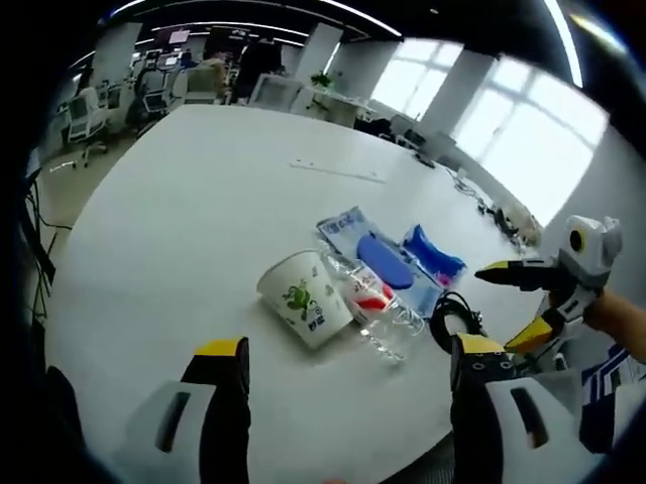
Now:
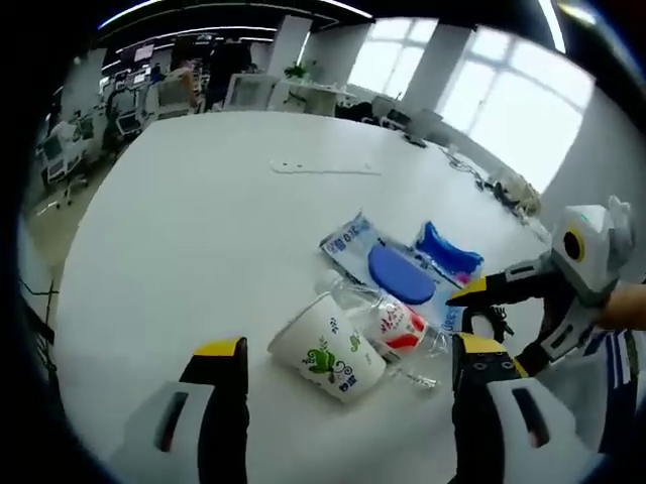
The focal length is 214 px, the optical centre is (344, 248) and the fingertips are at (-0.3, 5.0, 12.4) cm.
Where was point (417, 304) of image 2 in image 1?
[395, 288]
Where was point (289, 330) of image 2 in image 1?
[277, 268]
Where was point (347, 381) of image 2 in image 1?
[316, 320]
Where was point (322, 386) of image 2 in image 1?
[295, 326]
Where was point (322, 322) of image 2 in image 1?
[305, 267]
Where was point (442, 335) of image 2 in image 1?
[413, 317]
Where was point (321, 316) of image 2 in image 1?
[305, 263]
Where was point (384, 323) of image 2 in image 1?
[357, 284]
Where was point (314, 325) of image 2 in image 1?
[298, 268]
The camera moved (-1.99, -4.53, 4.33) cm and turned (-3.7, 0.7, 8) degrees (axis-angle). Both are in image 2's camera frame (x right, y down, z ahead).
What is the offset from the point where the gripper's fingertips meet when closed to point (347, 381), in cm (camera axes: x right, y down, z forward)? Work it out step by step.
In image 1: (316, 320)
Lens distortion: too large to triangulate
Depth ≈ 13.8 cm
Right of the camera ≈ 0.3 cm
Down from the camera ≈ 10.0 cm
Offset = (right, down, depth) - fingertips = (0.3, 10.0, 13.8) - (-0.3, 5.0, 12.4) = (0.6, 5.0, 1.4) cm
Between the fingers? no
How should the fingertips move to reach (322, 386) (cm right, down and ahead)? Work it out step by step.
In image 1: (295, 326)
Lens distortion: too large to triangulate
Depth ≈ 14.6 cm
Right of the camera ≈ -1.8 cm
Down from the camera ≈ 11.1 cm
Offset = (right, down, depth) - fingertips = (-1.8, 11.1, 14.6) - (-0.3, 5.0, 12.4) = (-1.5, 6.1, 2.2) cm
Between the fingers? no
